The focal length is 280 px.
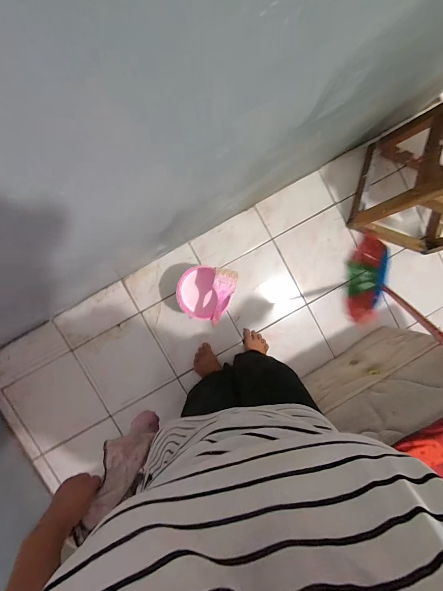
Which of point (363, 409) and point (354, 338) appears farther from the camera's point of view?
point (354, 338)

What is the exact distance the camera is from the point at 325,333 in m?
1.075

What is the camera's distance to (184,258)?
1038 millimetres

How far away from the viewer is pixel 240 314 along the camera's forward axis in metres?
1.071

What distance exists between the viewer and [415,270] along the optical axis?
3.724 ft

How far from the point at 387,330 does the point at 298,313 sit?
30.9cm

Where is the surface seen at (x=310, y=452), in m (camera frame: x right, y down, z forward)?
(0.073, 0.129, 0.233)

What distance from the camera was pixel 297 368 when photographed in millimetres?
1092

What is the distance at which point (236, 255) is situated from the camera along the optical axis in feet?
3.524

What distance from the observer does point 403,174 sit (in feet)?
3.427

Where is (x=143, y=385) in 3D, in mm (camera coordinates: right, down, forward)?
(-287, 331, 1039)

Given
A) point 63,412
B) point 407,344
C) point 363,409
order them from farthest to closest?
point 63,412 → point 407,344 → point 363,409

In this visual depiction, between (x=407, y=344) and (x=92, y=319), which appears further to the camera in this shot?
(x=92, y=319)

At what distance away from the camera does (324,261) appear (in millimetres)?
1052

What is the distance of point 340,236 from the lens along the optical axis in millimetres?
1060

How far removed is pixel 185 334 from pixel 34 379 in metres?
0.532

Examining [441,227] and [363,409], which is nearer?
[363,409]

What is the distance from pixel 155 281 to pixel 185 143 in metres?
0.500

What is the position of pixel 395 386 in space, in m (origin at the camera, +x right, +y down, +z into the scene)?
(0.461, 0.242, 0.752)

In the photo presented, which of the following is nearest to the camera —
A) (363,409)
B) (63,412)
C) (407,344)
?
(363,409)

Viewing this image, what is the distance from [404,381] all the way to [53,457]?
1154 mm

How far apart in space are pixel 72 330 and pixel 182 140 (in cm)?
73.5

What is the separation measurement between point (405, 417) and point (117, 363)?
2.952ft
